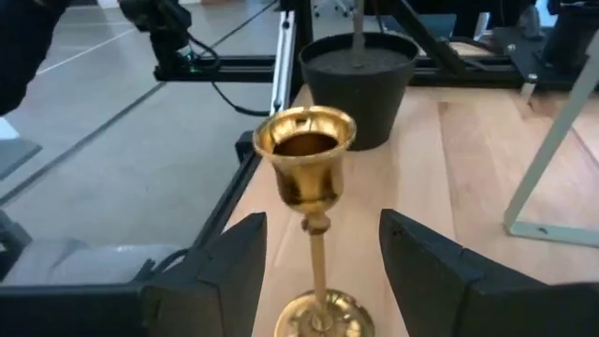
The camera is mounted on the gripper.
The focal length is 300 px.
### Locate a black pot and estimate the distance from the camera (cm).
(x=360, y=84), 27.0 cm

